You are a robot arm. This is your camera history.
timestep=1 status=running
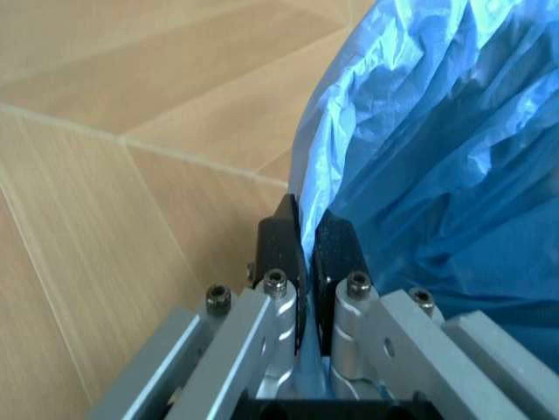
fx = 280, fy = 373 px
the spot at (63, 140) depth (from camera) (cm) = 40.1
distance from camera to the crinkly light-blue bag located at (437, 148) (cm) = 19.5
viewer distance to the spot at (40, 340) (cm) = 30.5
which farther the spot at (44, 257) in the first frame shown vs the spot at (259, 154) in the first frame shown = spot at (259, 154) in the first frame shown
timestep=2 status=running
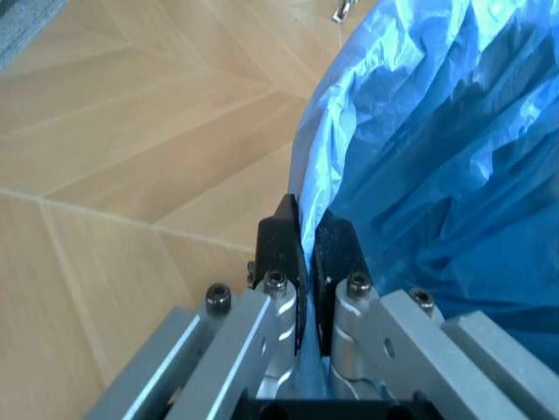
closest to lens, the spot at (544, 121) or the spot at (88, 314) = spot at (544, 121)
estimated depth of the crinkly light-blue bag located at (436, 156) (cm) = 19.5
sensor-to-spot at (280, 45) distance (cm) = 91.6
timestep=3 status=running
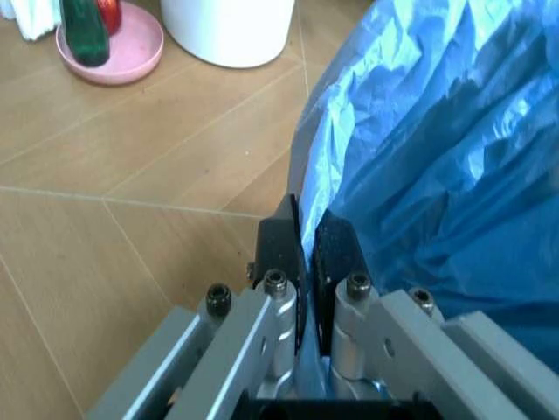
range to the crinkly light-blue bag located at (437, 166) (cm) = 19.7
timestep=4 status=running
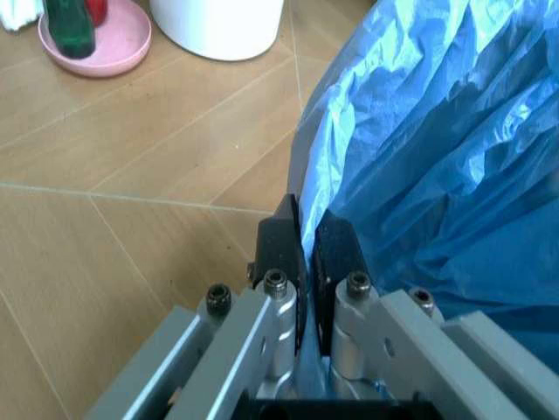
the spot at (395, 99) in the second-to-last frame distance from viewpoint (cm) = 16.2
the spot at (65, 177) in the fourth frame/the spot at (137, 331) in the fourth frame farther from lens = spot at (65, 177) in the fourth frame
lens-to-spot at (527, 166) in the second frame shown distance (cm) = 18.4
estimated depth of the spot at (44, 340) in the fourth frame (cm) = 38.6
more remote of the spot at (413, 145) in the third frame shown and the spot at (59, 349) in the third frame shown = spot at (59, 349) in the third frame shown
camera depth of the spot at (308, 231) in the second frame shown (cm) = 10.6
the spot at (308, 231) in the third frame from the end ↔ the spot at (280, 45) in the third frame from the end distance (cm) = 90.8
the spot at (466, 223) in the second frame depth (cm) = 20.9
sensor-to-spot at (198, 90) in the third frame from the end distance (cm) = 73.4
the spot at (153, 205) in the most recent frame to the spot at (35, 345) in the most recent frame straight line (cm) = 21.7
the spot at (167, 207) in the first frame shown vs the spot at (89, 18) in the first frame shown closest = spot at (167, 207) in the first frame shown
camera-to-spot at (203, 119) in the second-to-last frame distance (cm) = 62.7
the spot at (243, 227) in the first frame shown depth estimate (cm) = 41.9
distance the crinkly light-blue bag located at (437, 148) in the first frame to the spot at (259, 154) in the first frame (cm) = 31.7
